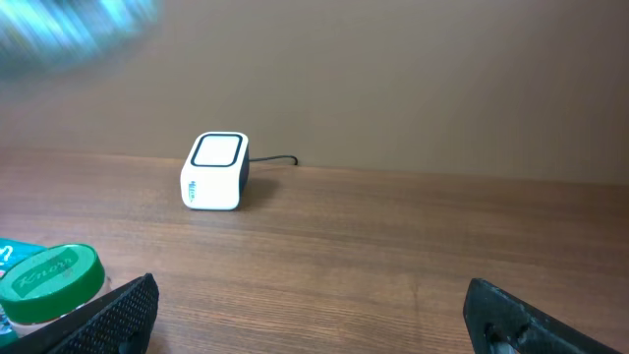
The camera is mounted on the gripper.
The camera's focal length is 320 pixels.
**Question:** Which fits the blank to make this true, closer to or farther from: 'the green lid is ___ the camera than the white barcode scanner'?
**Answer:** closer to

**Question:** In a depth map from this camera where larger values mean farther, would the green lid have a smaller value than the white barcode scanner?
**Answer:** yes

**Question:** If the image were displayed upside down on a monitor, which of the green lid or the white barcode scanner would a viewer see further down the screen?
**Answer:** the white barcode scanner

**Question:** If a sheet slid horizontally across the camera's lens and covered the white barcode scanner before the green lid, which side did it come in from, left or right?
**Answer:** right

**Question:** Which sits closer to the frame's right border: the white barcode scanner or the green lid?
**Answer:** the white barcode scanner

